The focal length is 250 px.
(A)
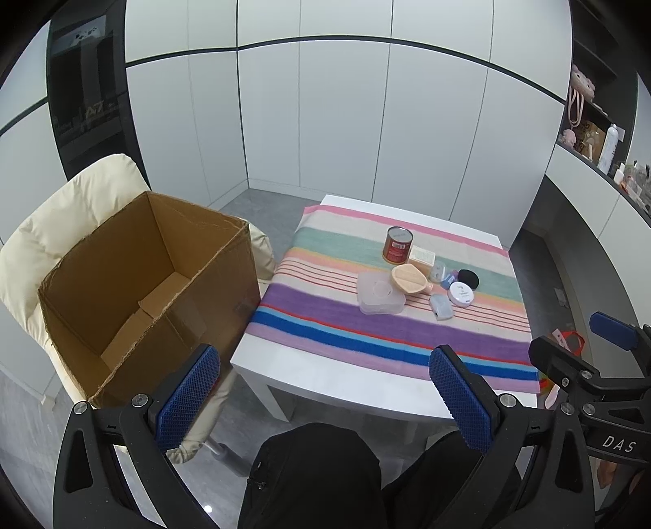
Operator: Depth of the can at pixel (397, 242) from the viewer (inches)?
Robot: around 19 inches
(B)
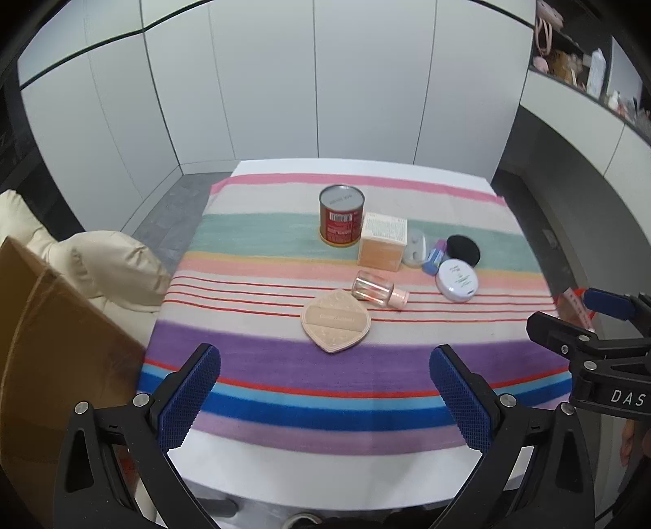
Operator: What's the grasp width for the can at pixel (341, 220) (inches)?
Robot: around 2 inches
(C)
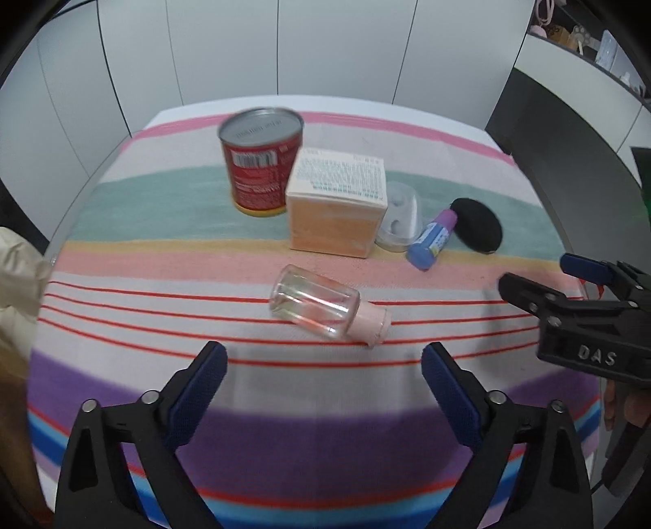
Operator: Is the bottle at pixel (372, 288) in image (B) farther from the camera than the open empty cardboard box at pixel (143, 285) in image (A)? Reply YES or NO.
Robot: NO
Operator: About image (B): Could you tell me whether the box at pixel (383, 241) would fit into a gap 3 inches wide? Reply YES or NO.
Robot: YES
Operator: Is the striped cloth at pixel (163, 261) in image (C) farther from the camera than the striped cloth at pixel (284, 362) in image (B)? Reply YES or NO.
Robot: NO
